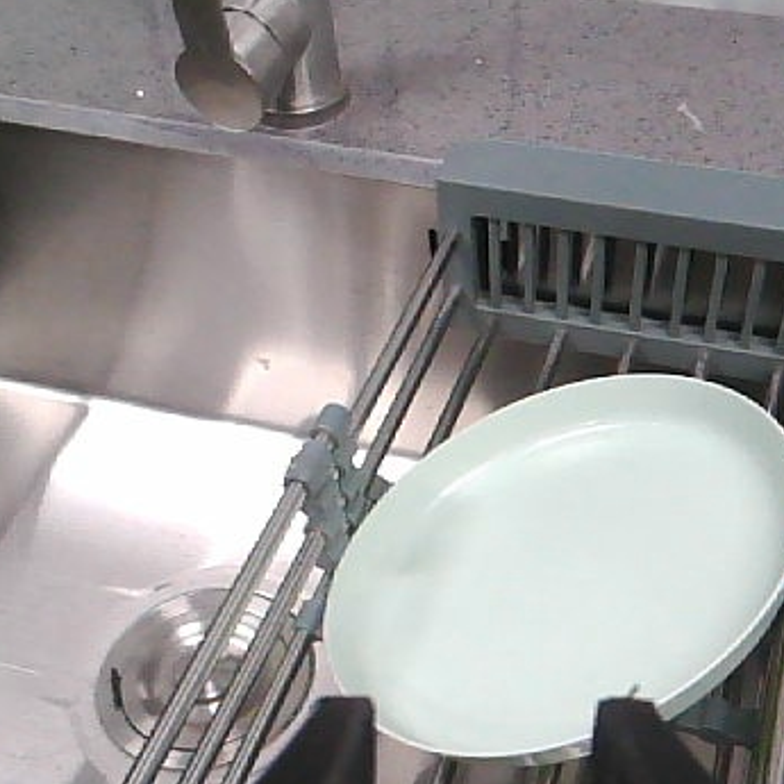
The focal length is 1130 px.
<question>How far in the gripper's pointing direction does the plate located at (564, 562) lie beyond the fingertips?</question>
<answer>270 mm</answer>
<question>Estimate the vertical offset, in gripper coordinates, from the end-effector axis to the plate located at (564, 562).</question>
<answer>98 mm down</answer>
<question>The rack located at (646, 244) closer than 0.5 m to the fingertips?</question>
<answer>yes</answer>
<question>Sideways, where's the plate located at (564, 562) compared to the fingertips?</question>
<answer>33 mm to the right</answer>
